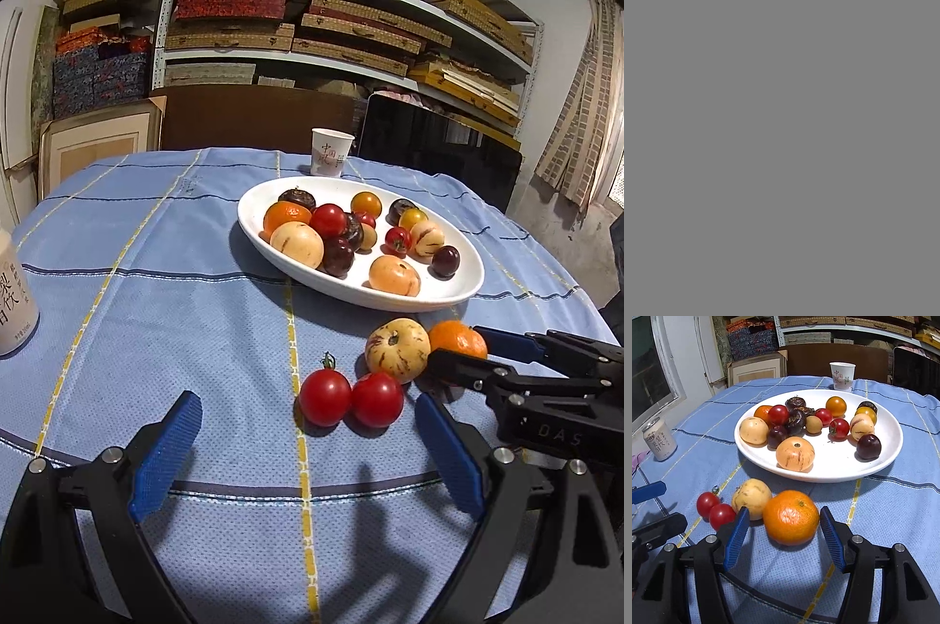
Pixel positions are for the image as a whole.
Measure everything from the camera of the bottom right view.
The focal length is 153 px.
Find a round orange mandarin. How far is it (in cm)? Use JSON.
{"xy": [791, 517], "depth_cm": 10.9}
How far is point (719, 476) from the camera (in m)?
0.205
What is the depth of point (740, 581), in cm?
10.9
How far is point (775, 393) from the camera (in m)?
0.410
